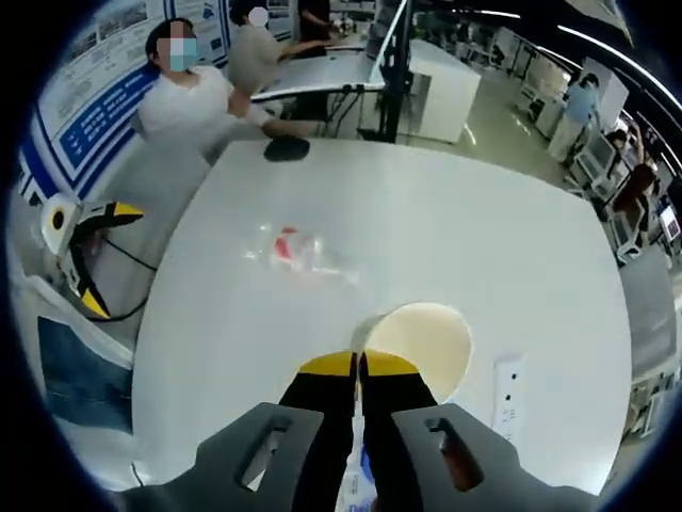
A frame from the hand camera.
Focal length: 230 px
> In terms of depth, which comes first from the camera: the surface at <191, 310> or the surface at <197, 109>?
surface at <191, 310>
> Tell me how far into the scene the surface at <165, 259> sits, measured from the camera. Use mm. No need to be exact. Number only.
306
> Could you estimate how far the surface at <447, 237> is from the camera, in mm? No need to be exact. Number only.
348
